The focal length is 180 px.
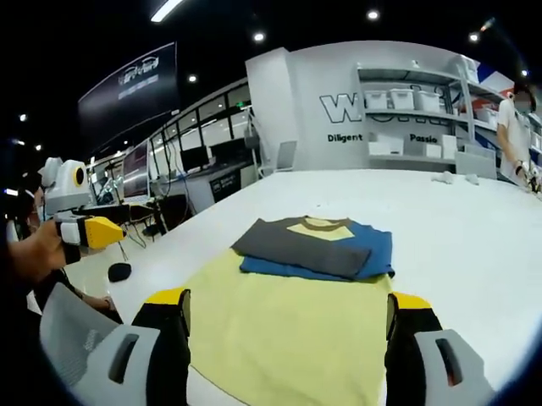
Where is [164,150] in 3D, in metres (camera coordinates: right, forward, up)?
(-3.771, 4.634, 1.982)

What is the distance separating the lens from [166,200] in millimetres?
2333

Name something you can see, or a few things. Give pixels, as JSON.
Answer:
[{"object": "white table", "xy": [457, 228]}]

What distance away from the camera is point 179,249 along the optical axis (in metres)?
0.44

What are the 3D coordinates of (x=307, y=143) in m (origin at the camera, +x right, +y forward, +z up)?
(0.415, 2.661, 1.089)

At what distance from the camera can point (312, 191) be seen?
0.72 m

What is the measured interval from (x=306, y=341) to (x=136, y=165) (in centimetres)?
82.0

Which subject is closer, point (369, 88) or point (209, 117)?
point (369, 88)

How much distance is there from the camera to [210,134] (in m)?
3.86

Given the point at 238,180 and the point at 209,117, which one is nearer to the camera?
the point at 238,180

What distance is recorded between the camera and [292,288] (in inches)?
10.59

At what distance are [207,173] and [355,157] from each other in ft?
7.03

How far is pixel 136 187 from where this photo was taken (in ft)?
1.83

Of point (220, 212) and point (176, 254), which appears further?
point (220, 212)

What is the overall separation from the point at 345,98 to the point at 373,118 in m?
0.51

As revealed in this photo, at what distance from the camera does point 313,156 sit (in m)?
2.71

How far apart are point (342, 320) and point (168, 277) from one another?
1.183ft

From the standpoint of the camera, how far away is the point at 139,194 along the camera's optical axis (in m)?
0.56
